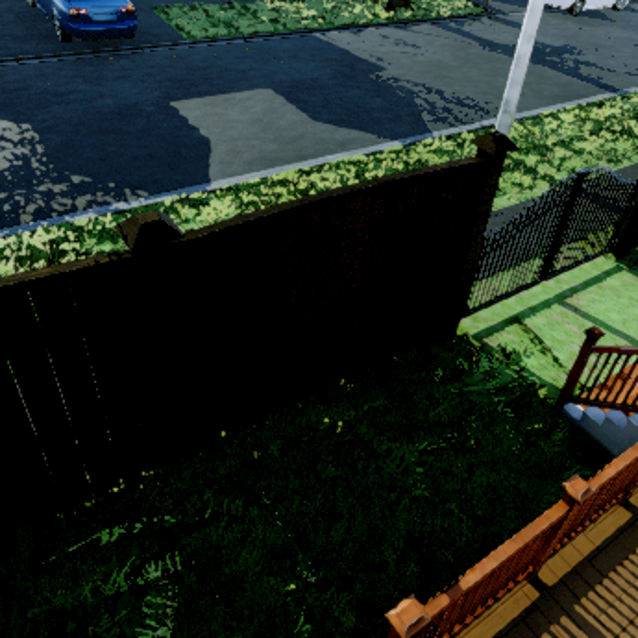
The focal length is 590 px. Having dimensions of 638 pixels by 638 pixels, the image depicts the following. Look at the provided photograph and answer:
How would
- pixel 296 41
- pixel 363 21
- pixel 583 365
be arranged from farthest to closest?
pixel 363 21, pixel 296 41, pixel 583 365

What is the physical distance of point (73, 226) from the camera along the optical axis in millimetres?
8744

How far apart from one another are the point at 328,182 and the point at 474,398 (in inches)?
196

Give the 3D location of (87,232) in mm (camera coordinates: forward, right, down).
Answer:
(8653, -3270, -1266)

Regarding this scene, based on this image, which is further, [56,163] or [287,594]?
[56,163]

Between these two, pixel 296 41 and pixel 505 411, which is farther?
pixel 296 41

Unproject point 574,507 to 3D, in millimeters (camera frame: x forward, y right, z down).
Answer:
(3465, 1521, 1110)

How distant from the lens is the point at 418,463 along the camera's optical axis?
18.8ft

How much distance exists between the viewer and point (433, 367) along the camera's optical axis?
6.74m

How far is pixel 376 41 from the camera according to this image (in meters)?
16.6

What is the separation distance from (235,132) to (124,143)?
205 cm

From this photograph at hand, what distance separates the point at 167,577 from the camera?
4860 mm

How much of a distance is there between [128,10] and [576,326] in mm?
12508

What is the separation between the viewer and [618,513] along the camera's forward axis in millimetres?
4525

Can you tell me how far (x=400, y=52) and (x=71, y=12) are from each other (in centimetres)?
823

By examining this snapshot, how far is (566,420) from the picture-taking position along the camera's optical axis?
6.14 m

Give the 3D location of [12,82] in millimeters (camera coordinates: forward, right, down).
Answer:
(12478, -6298, -4925)

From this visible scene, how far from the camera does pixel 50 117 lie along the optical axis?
1134 cm

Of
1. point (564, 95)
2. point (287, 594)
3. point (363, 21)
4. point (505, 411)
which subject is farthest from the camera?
point (363, 21)

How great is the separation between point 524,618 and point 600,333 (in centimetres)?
277

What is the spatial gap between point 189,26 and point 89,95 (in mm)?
4981

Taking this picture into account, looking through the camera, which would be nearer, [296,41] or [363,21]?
[296,41]

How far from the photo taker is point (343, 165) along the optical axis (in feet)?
34.7
